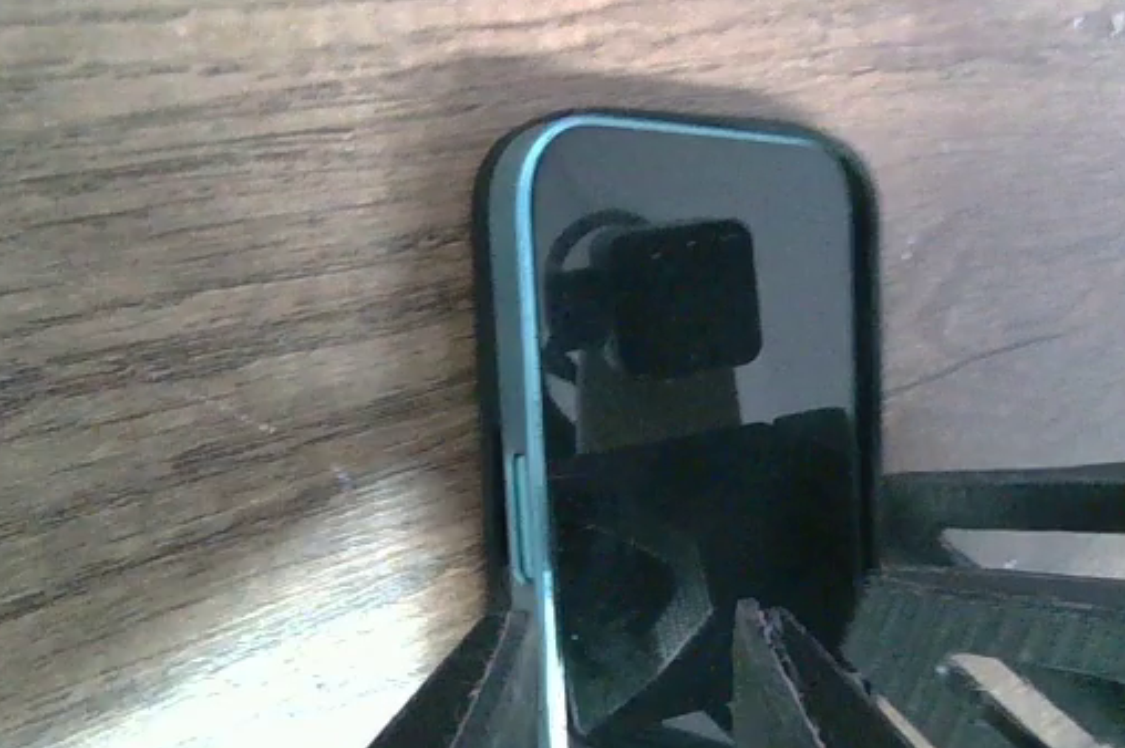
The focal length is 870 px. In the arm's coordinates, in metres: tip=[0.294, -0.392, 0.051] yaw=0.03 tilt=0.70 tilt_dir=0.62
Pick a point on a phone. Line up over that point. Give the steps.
Phone: pixel (678, 266)
Where the gripper would land: (507, 584)
Offset right in the image ≈ 0.029 m
Offset up in the image ≈ 0.044 m
Image right, in the arm's axes = (cos(yaw), sin(yaw)) = (cos(0.03), sin(0.03)) = (1.000, 0.030)
Image up, in the arm's axes = (-sin(yaw), cos(yaw)) = (-0.030, 1.000)
Move = offset right · image right + offset up · image up = 0.029 · (1.000, 0.030) + 0.044 · (-0.030, 1.000) = (0.028, 0.045) m
Goal = tip + move = (0.294, -0.392) + (0.028, 0.045) = (0.322, -0.347) m
Distance to move = √(0.028² + 0.045²) = 0.053 m
Lined up to begin with (within 0.02 m)? 0.053 ≥ 0.02, so no
